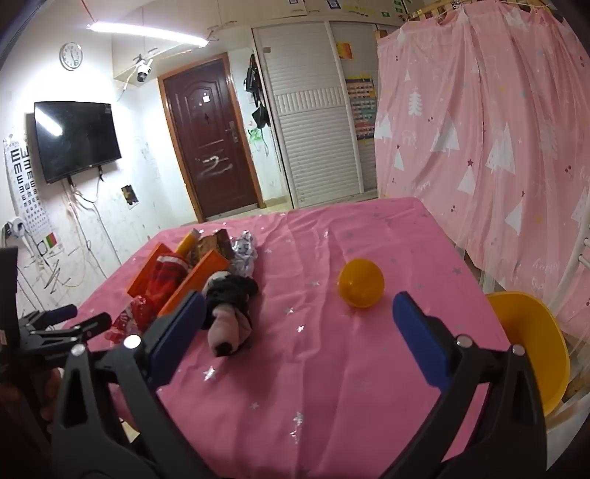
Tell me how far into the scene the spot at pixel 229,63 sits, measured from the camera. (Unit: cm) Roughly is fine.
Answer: 201 centimetres
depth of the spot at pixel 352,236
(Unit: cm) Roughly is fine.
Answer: 30 centimetres
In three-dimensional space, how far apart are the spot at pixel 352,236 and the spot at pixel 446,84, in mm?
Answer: 1180 millimetres
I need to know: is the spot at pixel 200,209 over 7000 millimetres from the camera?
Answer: No
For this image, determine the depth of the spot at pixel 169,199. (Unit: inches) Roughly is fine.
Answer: 102 inches
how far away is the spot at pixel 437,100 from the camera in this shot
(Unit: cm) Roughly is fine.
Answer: 92 centimetres
